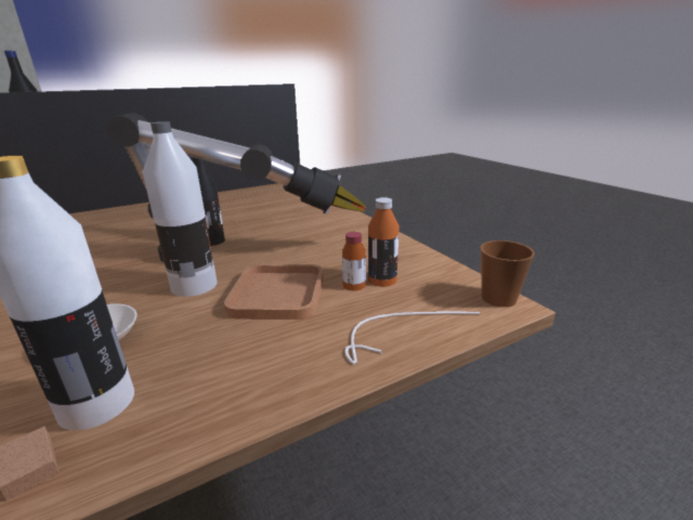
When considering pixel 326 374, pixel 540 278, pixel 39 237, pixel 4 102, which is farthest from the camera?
pixel 540 278

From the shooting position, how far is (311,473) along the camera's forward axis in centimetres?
131.1

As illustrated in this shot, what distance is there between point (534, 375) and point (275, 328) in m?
1.462

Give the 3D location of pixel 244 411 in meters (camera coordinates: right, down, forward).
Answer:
(-0.128, 0.188, 0.493)

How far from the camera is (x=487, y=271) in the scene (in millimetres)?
680

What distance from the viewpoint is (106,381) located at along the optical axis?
0.470 metres

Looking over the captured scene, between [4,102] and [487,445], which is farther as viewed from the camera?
[487,445]

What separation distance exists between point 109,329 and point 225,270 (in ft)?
1.279

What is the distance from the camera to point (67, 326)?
421 millimetres

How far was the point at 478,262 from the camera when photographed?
273.5 cm

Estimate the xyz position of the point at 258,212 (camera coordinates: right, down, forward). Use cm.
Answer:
(-27.0, -14.4, 121.2)

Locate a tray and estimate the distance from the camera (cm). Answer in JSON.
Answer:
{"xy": [275, 293], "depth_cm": 75.4}

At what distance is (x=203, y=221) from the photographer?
73.1 centimetres

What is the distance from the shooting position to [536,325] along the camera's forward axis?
2.183 feet

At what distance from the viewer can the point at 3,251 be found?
373 mm

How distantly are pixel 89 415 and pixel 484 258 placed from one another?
0.609 meters

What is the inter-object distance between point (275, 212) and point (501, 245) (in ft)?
2.321

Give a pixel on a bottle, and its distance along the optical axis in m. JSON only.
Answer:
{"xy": [382, 245], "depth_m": 0.736}

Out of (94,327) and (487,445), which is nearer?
(94,327)
